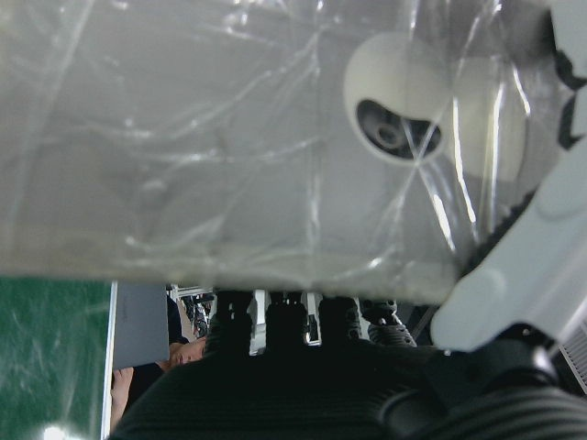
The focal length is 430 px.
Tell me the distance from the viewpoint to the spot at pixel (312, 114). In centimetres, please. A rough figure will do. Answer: The spot at pixel (312, 114) sits about 14 centimetres away.
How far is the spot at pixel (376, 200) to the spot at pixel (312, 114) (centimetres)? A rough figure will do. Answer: My estimate is 4 centimetres.
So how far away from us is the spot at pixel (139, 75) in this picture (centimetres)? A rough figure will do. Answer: Somewhere near 13 centimetres.
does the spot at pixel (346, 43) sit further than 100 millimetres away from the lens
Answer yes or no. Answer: Yes.
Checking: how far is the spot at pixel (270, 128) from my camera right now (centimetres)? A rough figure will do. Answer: I'd say 14 centimetres.
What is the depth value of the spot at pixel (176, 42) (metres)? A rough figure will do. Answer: It's 0.14 metres away.
